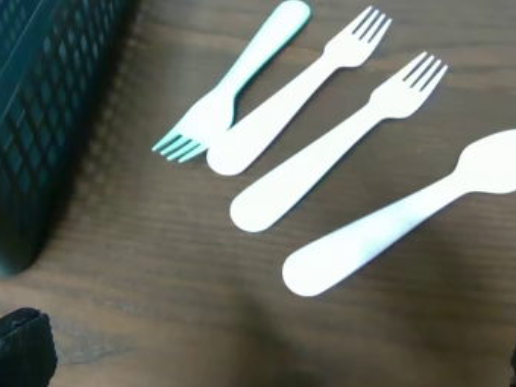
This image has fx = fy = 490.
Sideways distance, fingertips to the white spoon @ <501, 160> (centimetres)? right by 12.0 cm
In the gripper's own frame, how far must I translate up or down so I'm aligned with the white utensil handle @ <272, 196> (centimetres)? down by 4.2 cm
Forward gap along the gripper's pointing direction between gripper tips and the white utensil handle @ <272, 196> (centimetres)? 14.8 cm
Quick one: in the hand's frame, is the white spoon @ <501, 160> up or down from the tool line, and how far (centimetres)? down by 3.4 cm
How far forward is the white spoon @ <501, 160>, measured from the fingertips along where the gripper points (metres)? 0.177 m
